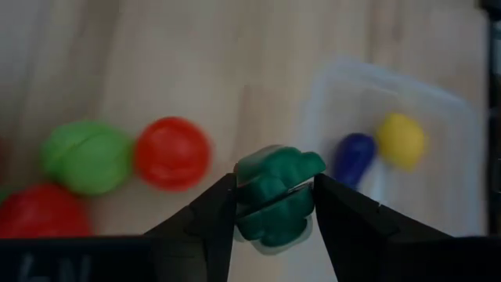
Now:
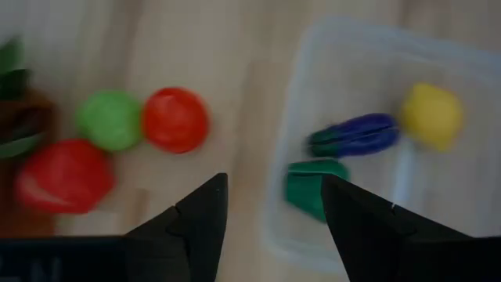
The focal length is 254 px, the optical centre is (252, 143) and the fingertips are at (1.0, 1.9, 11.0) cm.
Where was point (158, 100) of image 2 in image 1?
[156, 131]
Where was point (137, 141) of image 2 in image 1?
[123, 180]
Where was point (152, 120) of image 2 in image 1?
[147, 153]
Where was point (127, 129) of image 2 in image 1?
[113, 167]
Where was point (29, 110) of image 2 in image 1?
out of view
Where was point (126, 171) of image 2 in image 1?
[108, 217]
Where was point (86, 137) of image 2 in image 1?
[57, 179]
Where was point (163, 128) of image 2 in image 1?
[161, 162]
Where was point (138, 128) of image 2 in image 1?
[125, 164]
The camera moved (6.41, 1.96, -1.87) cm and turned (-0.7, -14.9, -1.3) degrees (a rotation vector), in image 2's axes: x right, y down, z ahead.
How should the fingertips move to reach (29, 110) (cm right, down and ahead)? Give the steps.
Match in image 1: out of view, so can't triangulate
Depth by eye: about 21.8 cm
Right of the camera: about -19.4 cm
Down from the camera: about -2.9 cm
Offset = (right, down, depth) - fingertips = (-19.4, -2.9, 21.8) - (1.0, 1.9, 11.0) = (-20.4, -4.8, 10.8) cm
Is that point where the fingertips would close? no
